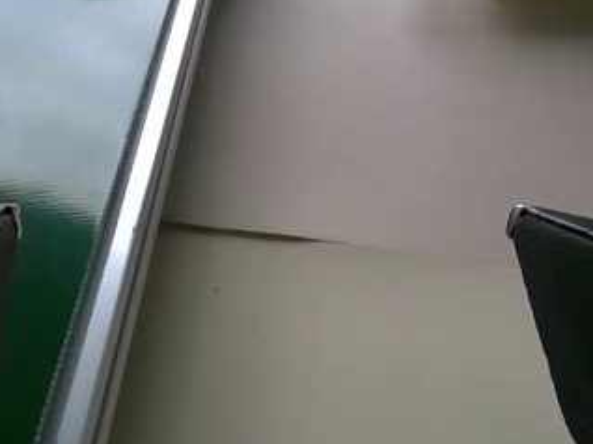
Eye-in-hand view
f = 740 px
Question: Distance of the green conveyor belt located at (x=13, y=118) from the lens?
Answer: 216 millimeters

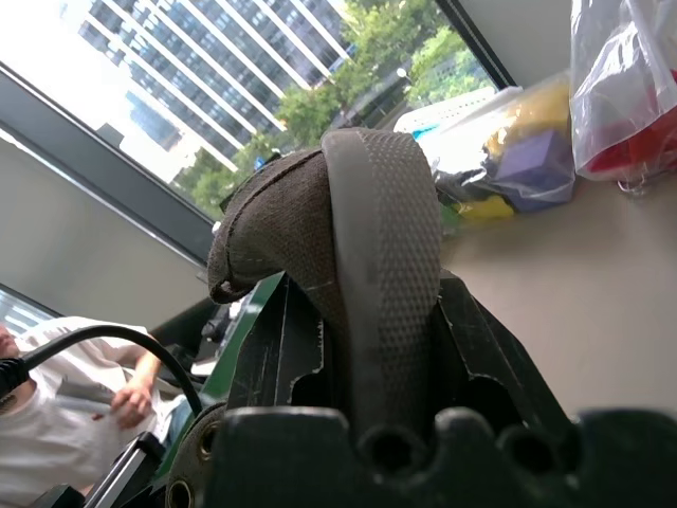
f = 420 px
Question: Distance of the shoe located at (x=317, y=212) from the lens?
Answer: 69 millimeters

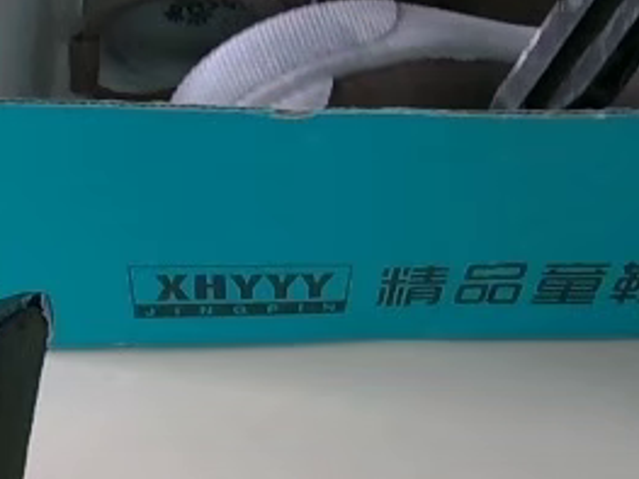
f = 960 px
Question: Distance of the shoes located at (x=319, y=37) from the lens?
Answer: 227 millimeters

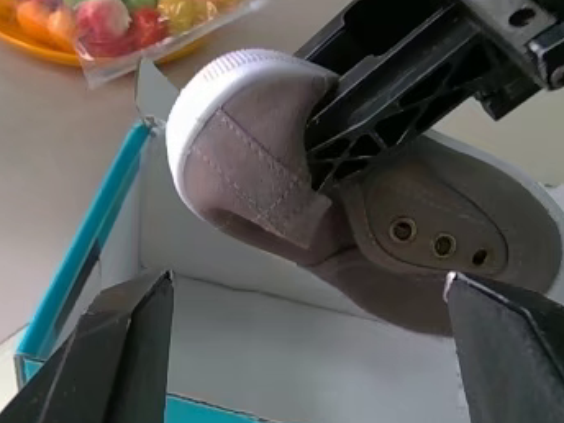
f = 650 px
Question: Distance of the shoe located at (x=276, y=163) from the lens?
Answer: 174 millimeters

